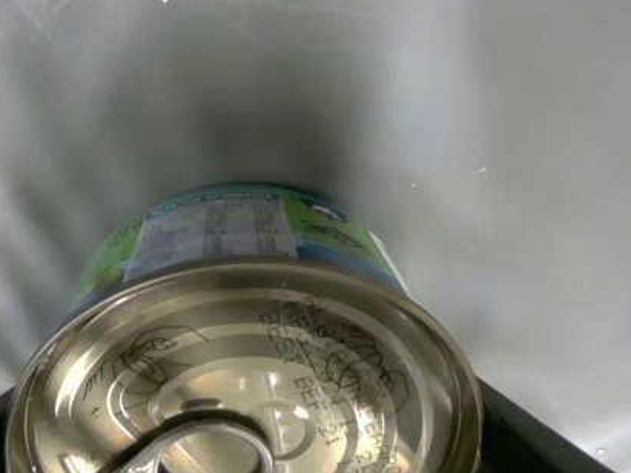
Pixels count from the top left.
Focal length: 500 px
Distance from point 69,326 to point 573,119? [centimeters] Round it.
Estimated: 10 cm.
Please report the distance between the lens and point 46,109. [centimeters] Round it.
Close to 8 cm.
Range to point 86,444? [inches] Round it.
About 3 in from the camera.
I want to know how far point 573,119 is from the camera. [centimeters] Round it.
It's about 10 cm away.
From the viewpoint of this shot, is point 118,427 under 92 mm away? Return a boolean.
true
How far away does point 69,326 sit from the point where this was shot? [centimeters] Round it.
About 6 cm.
